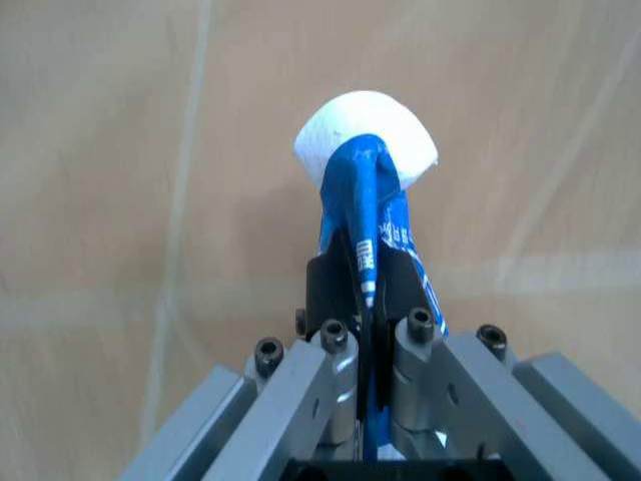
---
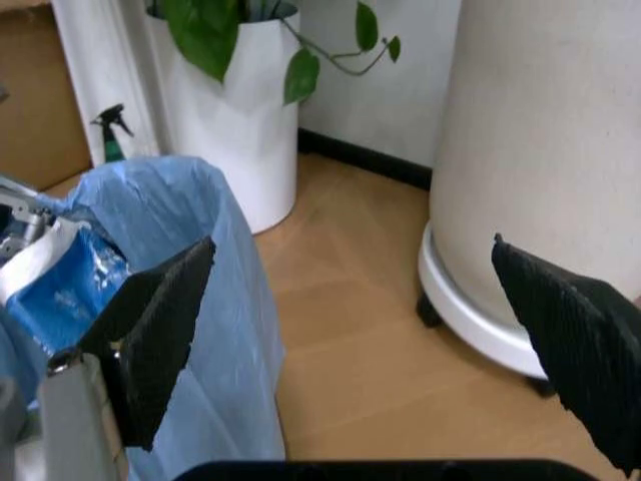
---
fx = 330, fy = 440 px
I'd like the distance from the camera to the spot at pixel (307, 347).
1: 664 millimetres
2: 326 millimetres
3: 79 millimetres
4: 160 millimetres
1
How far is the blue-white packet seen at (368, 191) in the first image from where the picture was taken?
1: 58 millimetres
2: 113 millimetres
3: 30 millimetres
2
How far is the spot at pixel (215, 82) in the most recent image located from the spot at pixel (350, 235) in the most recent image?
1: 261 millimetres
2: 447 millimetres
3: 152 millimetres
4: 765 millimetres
2
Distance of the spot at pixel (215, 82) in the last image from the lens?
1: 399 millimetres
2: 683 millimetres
2
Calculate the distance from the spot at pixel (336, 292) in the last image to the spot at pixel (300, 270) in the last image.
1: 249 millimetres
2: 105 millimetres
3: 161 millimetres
2
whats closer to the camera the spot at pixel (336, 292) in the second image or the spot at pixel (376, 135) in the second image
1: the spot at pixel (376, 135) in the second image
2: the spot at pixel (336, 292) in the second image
2
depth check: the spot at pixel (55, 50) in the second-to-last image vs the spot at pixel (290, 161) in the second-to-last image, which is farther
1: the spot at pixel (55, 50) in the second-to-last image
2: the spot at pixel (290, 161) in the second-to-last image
1
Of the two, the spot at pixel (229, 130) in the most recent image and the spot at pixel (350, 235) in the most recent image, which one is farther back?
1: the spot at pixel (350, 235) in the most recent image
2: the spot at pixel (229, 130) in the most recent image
1
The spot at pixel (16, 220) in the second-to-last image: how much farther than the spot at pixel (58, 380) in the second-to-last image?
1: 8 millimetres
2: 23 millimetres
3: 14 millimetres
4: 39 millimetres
4
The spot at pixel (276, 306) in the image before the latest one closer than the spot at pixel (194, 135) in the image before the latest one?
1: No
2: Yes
2
